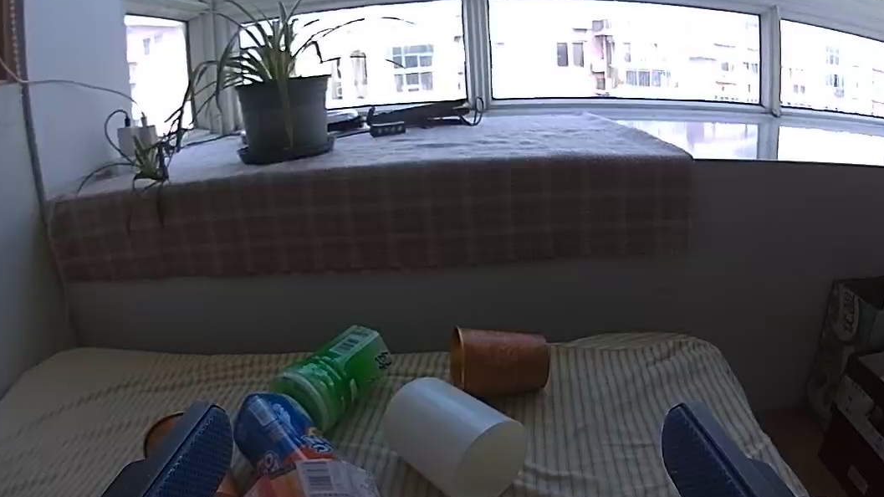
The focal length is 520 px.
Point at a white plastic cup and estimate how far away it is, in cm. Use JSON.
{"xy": [459, 441], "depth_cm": 32.5}
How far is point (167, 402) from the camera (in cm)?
46.9
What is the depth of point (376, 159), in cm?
63.6
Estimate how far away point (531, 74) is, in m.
1.295
